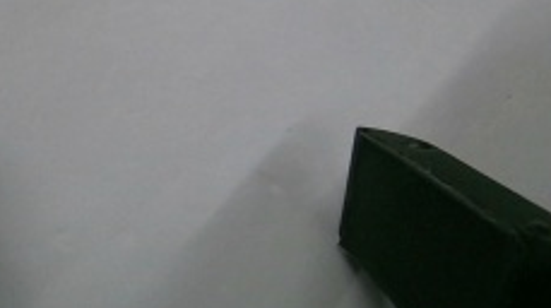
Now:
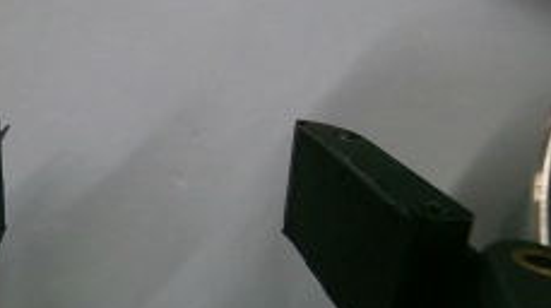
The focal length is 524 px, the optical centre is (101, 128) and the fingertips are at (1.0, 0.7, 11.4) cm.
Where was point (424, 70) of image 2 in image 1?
out of view
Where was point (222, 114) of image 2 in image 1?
[319, 106]
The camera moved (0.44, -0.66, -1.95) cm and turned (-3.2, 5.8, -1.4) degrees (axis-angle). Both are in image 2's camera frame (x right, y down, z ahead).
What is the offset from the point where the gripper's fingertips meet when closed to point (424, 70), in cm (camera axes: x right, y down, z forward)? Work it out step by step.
Same point in image 1: out of view, so can't triangulate
Depth ≈ 15.0 cm
Right of the camera = (x − centre x) × depth ÷ focal length = (424 − 101) × 15.0 ÷ 524 = 9.2 cm
Down from the camera = (y − centre y) × depth ÷ focal length = (70 − 128) × 15.0 ÷ 524 = -1.7 cm
From the fingertips = (right, down, depth) − fingertips = (9.2, -1.7, 15.0) − (1.0, 0.7, 11.4) = (8.2, -2.4, 3.6) cm
Between the fingers? no
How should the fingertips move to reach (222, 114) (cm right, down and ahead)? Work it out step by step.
Same point in image 1: (319, 106)
Lens distortion: small
With the camera's turn undone = (319, 106) rotated by (3.2, -5.8, 1.4) degrees = (261, 82)
Disparity in x = 261 − 222 = 39 px
Pixels from centre = 261 − 101 = 160 px
Depth = (focal length × move right − pixels from centre × move ahead) ÷ disparity = (524 × 0.44 − 160 × (-1.95)) ÷ 39 = (230.56 − (-312)) ÷ 39 = 542.56 ÷ 39 = 13.9 cm
Right of the camera = (x − centre x) × depth ÷ focal length = (222 − 101) × 13.9 ÷ 524 = 3.2 cm
Down from the camera = (y − centre y) × depth ÷ focal length = (114 − 128) × 13.9 ÷ 524 = -0.4 cm
From the fingertips = (right, down, depth) − fingertips = (3.2, -0.4, 13.9) − (1.0, 0.7, 11.4) = (2.2, -1.1, 2.5) cm
Between the fingers? no
